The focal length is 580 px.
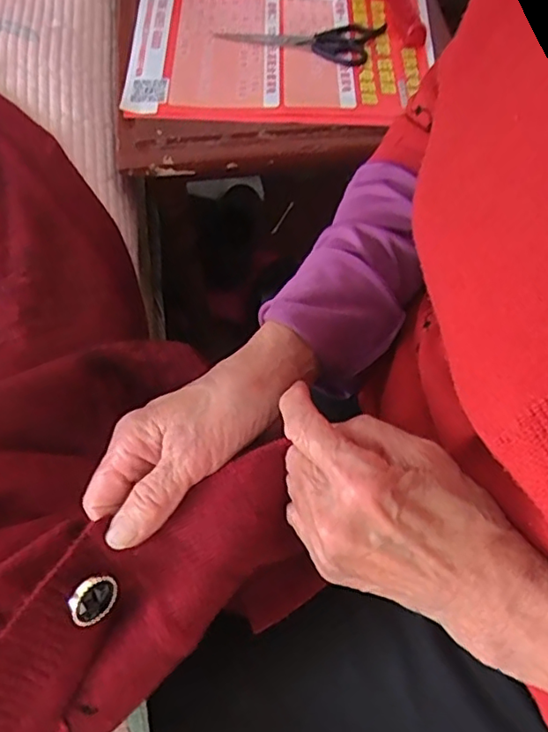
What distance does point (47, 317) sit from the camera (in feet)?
1.381

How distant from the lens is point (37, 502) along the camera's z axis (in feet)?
1.120

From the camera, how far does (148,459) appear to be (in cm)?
28.8

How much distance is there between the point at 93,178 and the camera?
0.512 m

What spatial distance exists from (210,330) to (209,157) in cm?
38.9

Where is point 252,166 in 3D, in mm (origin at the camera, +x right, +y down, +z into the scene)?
(-19, -178, 518)

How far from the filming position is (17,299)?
0.421 meters

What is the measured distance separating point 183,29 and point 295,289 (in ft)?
1.340

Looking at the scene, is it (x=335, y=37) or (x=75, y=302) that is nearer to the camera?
(x=75, y=302)

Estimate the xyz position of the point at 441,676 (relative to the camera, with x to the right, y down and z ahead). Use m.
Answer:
(0.087, 0.162, 0.303)

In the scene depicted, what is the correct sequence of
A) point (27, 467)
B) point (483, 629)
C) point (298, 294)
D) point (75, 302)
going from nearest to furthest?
point (483, 629) → point (298, 294) → point (27, 467) → point (75, 302)

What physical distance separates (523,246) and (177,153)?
366 mm

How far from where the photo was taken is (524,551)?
0.787 ft

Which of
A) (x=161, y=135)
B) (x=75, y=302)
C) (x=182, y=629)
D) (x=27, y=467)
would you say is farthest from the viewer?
(x=161, y=135)

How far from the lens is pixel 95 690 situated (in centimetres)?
27.4

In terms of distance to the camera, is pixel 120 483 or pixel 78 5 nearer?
pixel 120 483

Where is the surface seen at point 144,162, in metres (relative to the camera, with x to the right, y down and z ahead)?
(-0.113, -0.177, 0.506)

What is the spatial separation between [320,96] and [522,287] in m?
0.390

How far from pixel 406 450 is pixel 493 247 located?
0.092 m

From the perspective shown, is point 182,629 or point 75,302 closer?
point 182,629

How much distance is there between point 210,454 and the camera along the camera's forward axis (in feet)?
0.907

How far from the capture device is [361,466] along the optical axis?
0.234 m

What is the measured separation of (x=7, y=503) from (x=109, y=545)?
95mm
